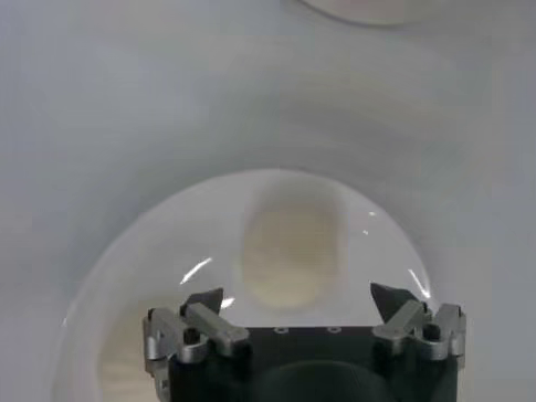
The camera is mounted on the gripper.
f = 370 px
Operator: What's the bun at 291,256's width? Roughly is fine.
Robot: The bun at 291,256: about 8 centimetres.
